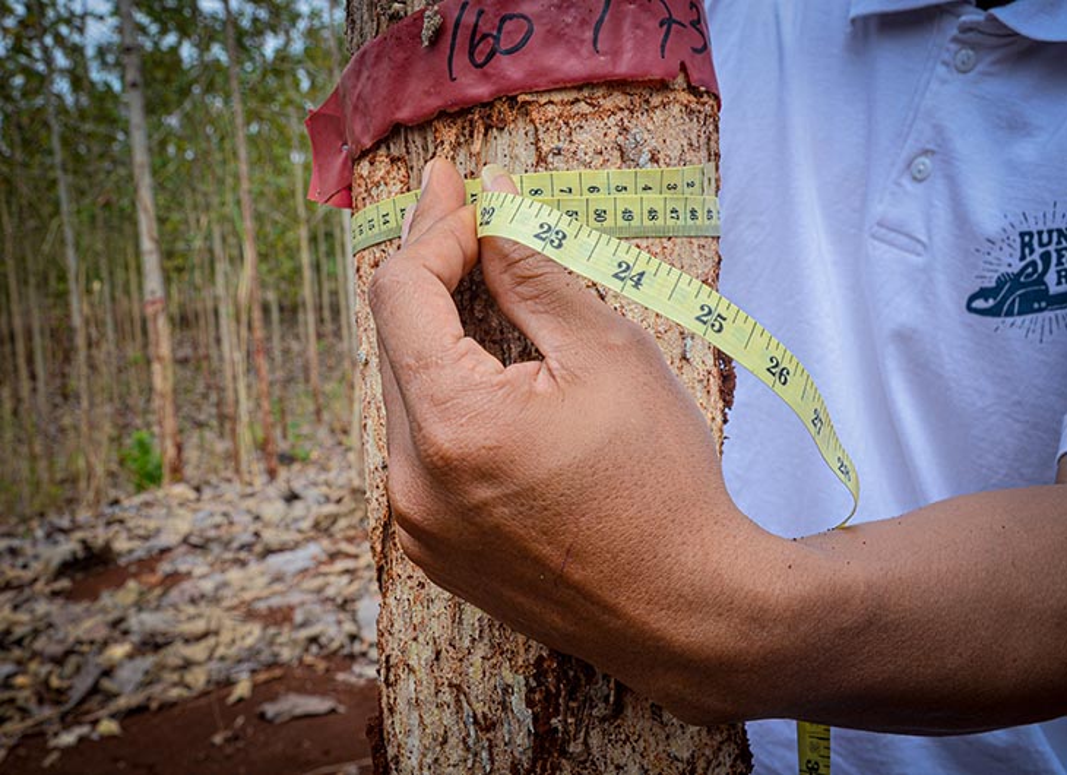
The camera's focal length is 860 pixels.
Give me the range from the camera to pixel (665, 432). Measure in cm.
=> I'd estimate 21.8 centimetres.
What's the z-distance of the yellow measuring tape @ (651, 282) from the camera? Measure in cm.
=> Roughly 25.5 centimetres from the viewpoint.
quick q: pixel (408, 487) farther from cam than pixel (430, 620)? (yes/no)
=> no
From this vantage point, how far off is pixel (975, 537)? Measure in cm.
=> 23.4 centimetres.
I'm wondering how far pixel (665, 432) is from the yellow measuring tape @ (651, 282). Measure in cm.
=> Somewhere around 5.6 centimetres.
